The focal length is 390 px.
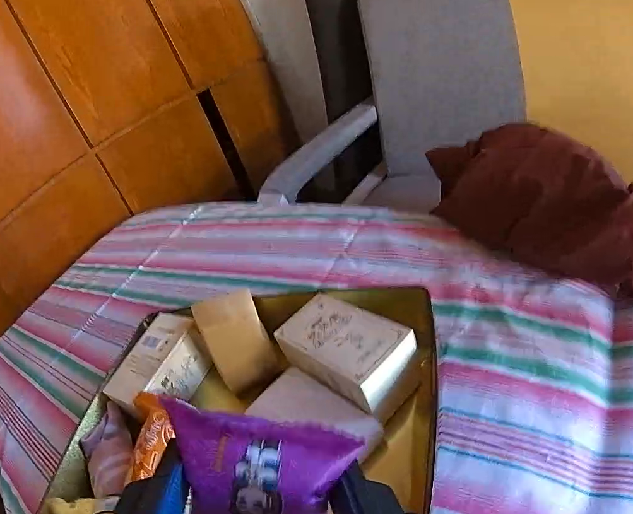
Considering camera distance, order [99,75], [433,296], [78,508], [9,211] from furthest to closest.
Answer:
[99,75]
[9,211]
[433,296]
[78,508]

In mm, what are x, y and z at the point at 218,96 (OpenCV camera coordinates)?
(-285, -525, 1141)

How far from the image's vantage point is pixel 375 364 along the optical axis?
0.744ft

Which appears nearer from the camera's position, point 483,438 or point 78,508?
point 78,508

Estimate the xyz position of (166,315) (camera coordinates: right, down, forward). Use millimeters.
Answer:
(-141, 52, 343)

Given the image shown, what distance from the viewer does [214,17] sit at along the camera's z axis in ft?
3.59

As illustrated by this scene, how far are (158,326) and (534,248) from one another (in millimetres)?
355

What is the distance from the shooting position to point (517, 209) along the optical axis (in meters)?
0.33

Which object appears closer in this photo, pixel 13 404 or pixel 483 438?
pixel 483 438

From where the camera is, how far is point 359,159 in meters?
1.11

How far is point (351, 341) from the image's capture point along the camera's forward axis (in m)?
0.25

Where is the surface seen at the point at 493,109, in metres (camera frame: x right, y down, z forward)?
(0.404, -0.351, 0.773)

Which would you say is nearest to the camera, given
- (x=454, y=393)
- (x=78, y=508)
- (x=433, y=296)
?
(x=78, y=508)

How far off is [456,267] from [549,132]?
20.8cm

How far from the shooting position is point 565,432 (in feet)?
0.69

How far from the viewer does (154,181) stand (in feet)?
3.29

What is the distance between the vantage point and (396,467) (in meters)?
0.23

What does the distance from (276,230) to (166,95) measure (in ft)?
2.44

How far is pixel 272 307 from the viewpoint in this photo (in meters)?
0.33

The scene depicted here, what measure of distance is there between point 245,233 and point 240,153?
764 millimetres

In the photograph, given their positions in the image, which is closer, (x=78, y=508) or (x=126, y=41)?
(x=78, y=508)

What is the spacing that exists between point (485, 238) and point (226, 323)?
0.27 metres

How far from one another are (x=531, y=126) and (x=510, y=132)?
0.03 m
